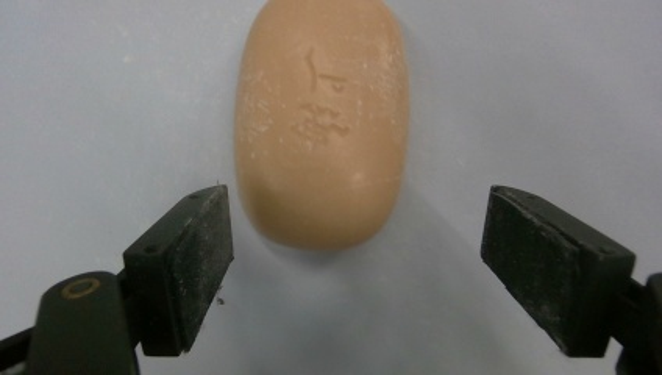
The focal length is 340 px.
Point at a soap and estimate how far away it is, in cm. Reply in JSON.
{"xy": [322, 105], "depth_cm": 10.1}
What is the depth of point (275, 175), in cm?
10.1
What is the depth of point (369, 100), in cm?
10.3
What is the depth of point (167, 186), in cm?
12.6
